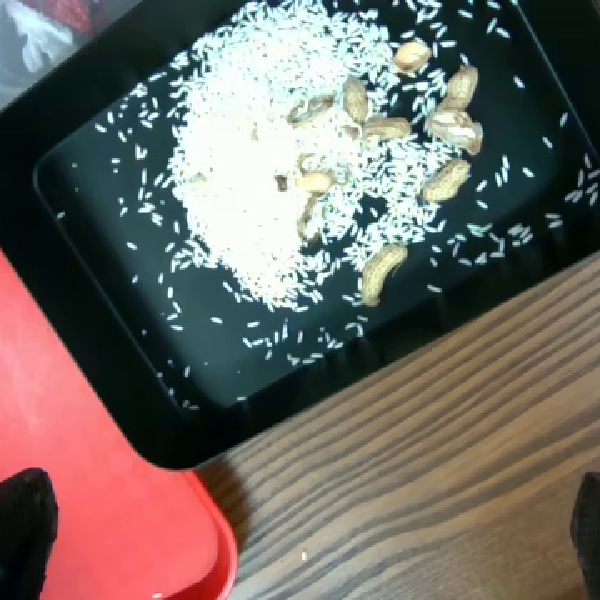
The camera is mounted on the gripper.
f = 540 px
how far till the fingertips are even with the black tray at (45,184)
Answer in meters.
Estimated 0.210 m.

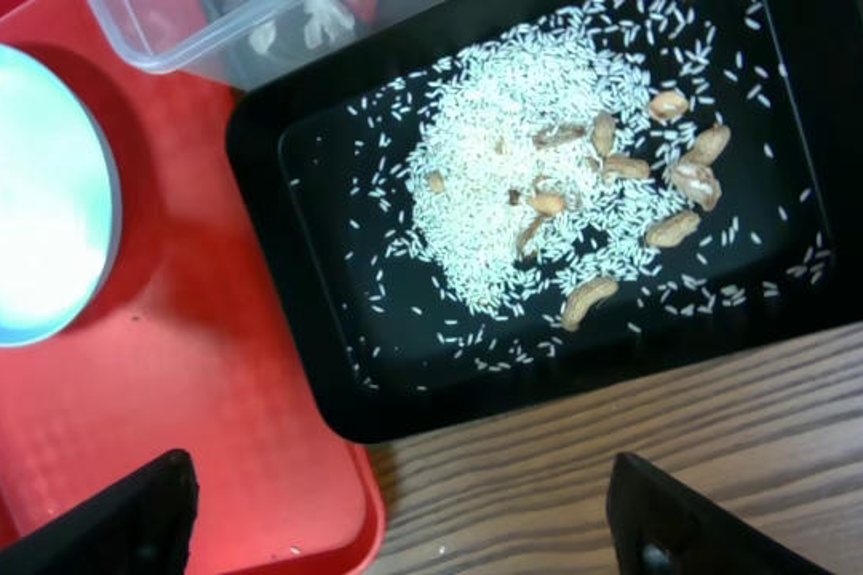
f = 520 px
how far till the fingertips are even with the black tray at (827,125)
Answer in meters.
Estimated 0.164 m.

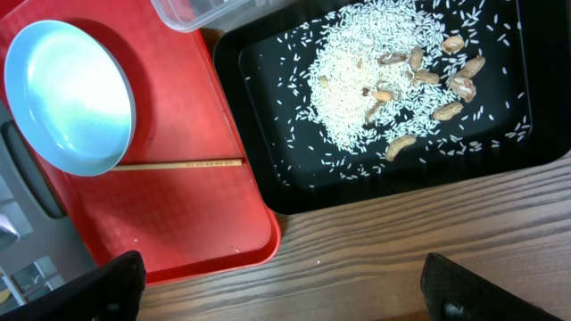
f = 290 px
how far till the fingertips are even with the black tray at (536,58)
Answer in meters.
Estimated 0.179 m.

